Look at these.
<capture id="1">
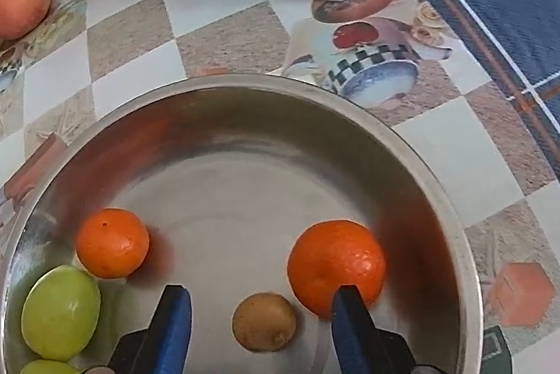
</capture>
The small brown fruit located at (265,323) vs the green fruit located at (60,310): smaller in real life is the small brown fruit.
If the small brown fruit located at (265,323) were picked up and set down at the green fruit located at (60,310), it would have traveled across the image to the left.
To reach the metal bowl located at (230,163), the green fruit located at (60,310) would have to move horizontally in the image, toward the right.
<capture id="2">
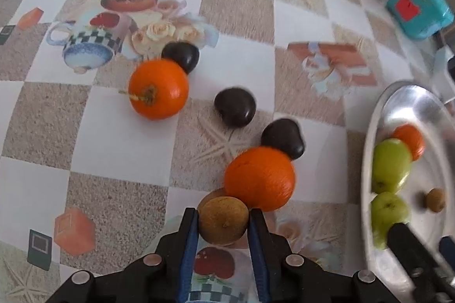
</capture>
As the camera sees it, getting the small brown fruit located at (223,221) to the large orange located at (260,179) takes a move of 1.9 centimetres right, 2.0 centimetres up and 0.8 centimetres forward.
